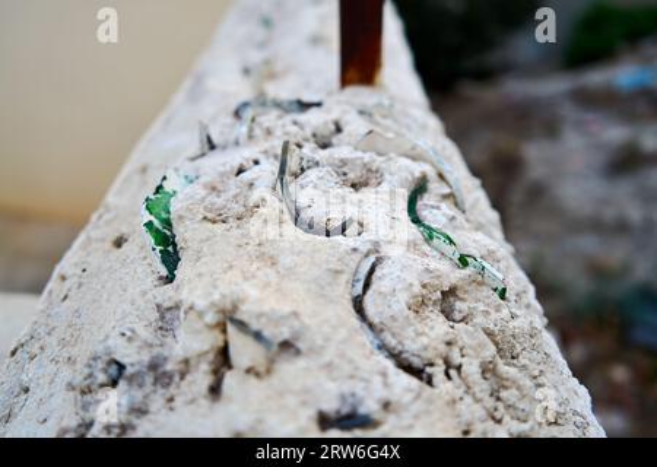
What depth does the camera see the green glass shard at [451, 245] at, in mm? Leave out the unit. 513
